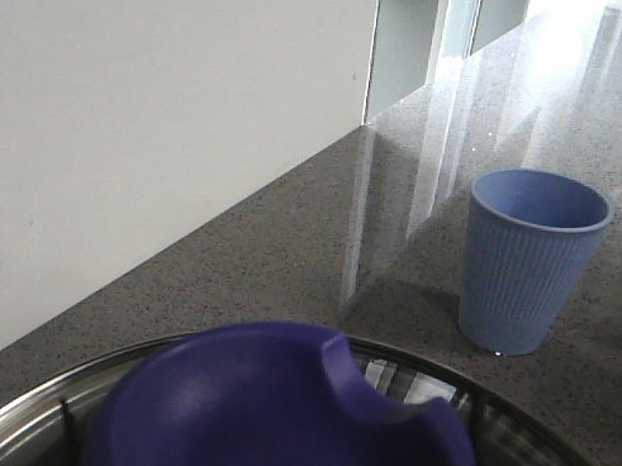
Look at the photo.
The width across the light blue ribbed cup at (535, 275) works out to 7.1 cm.
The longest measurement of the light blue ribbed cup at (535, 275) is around 11.9 cm.
